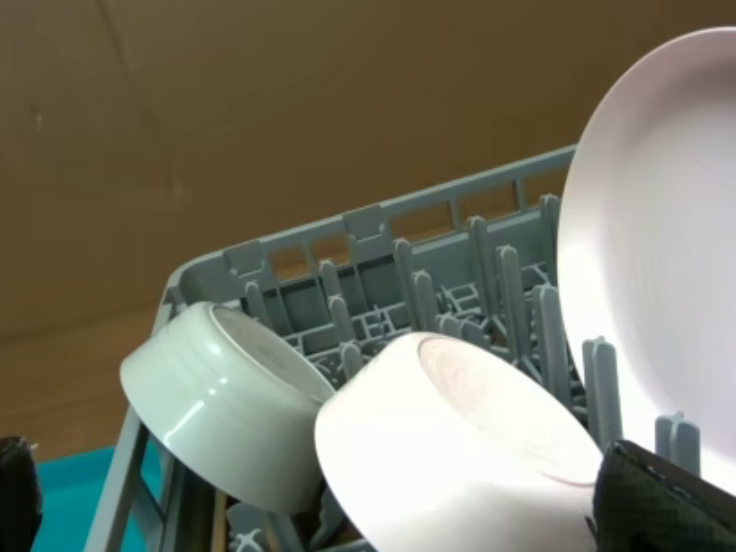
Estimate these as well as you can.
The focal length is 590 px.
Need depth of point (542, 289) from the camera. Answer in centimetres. 30.6 centimetres.
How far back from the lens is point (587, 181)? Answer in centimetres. 31.9 centimetres.
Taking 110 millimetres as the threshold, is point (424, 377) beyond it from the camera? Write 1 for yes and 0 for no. 1
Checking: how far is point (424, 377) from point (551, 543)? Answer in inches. 2.5 inches.
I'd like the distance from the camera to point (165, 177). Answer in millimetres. 575 millimetres.
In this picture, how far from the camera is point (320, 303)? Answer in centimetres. 45.2 centimetres.
